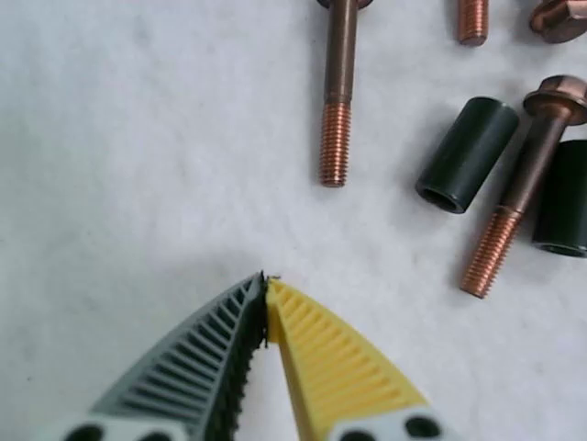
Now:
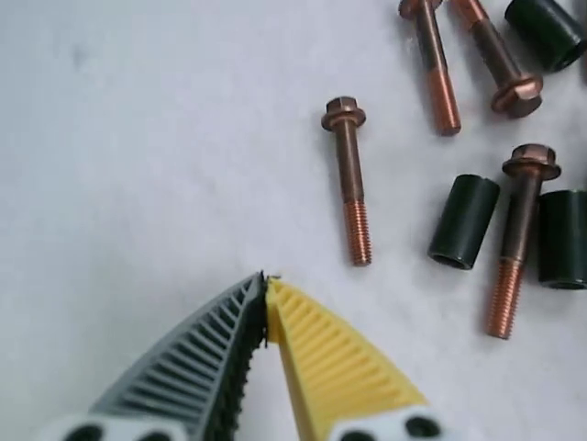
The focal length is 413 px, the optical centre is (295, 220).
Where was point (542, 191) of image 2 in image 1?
[563, 137]
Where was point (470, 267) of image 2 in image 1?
[463, 210]
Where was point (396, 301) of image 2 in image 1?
[365, 236]
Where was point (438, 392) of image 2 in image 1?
[392, 345]
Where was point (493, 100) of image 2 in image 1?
[534, 13]
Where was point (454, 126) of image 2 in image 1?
[479, 34]
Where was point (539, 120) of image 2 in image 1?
[576, 52]
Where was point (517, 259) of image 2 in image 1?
[517, 210]
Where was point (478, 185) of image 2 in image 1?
[496, 112]
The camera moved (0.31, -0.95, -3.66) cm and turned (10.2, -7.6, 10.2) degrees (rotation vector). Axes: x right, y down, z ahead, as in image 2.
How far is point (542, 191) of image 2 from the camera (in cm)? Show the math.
Same point in image 1: (563, 137)
Lens distortion: small
With the camera's turn undone = (563, 137) rotated by (-10.2, 7.6, -10.2) degrees = (624, 153)
Shift in x = 624 − 542 = 82 px
Pixels from centre = 624 − 295 = 329 px
Depth = (focal length × move right − pixels from centre × move ahead) / shift = (413 × 0.31 − 329 × (-3.66)) / 82 = (128.03 − (-1204.14)) / 82 = 1332.17 / 82 = 16.2 cm
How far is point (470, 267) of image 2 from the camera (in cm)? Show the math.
Same point in image 1: (463, 210)
Lens distortion: small
With the camera's turn undone = (463, 210) rotated by (-10.2, 7.6, -10.2) degrees = (534, 248)
Shift in x = 534 − 470 = 64 px
Pixels from centre = 534 − 295 = 239 px
Depth = (focal length × move right − pixels from centre × move ahead) / shift = (413 × 0.31 − 239 × (-3.66)) / 64 = (128.03 − (-874.74)) / 64 = 1002.77 / 64 = 15.7 cm
